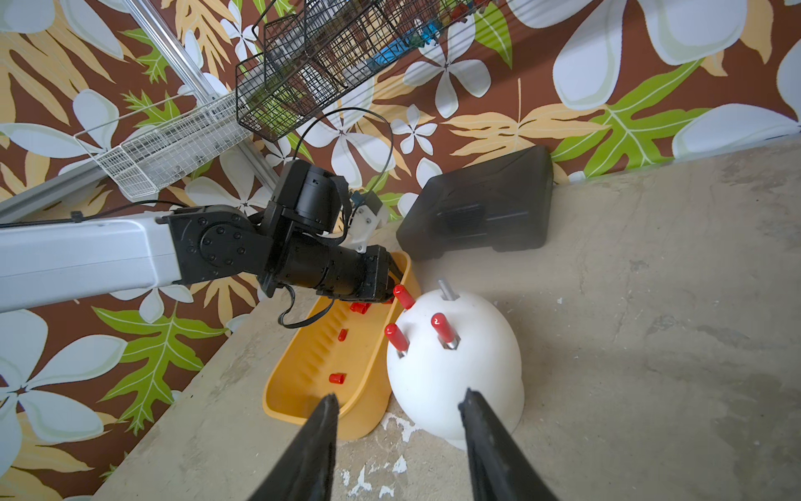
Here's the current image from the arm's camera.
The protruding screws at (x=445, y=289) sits 14.5 cm from the gripper's fingertips.
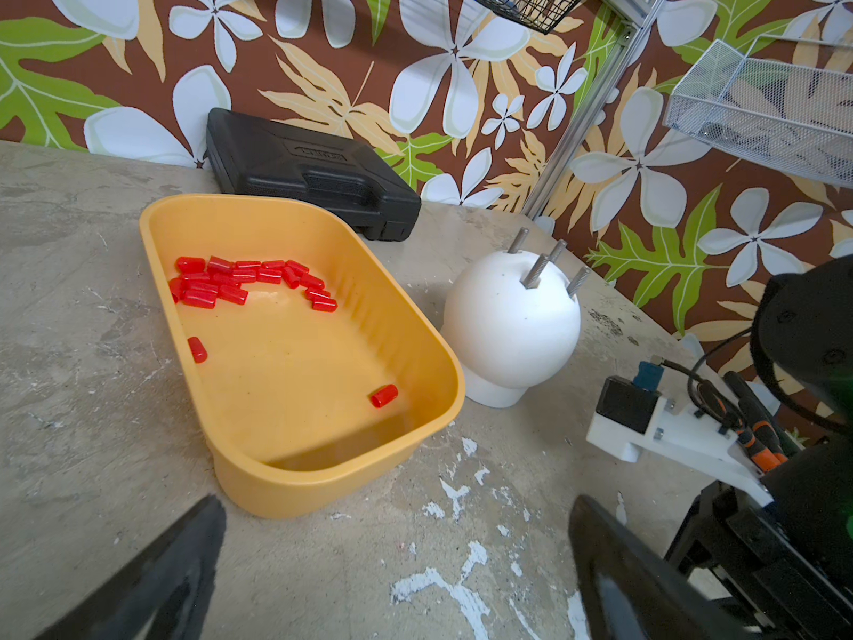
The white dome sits 20.4 cm from the gripper's fingertips.
